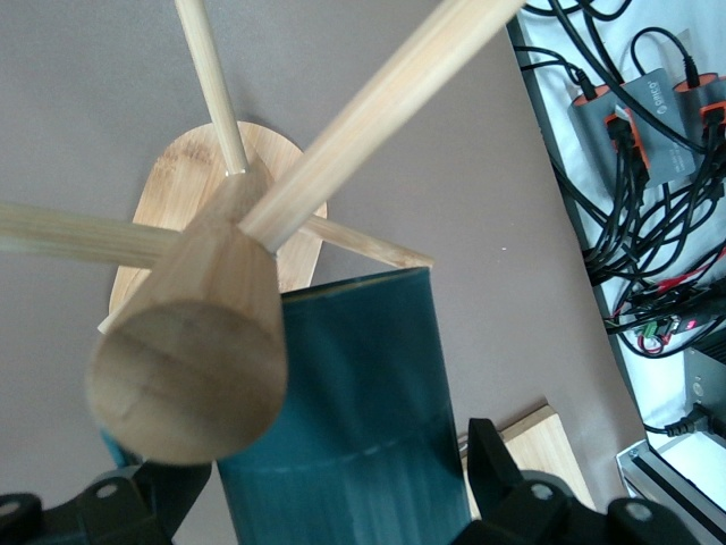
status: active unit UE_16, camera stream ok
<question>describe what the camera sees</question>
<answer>A wooden stand with pegs and a round-edged base is on a grey surface next to a dark teal object, with gripper fingers at the bottom and a tangle of black cables on the right.</answer>
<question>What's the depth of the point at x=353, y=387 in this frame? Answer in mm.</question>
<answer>about 106 millimeters</answer>
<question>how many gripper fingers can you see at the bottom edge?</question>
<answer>Two gripper fingers are visible.</answer>
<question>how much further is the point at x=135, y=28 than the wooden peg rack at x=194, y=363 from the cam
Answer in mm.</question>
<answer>about 224 millimeters</answer>
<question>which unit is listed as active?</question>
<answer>The active unit is UE_16.</answer>
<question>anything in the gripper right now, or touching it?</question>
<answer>A dark teal object with a smooth surface appears to be between the fingers, but I can't tell for sure if they're gripping it.</answer>
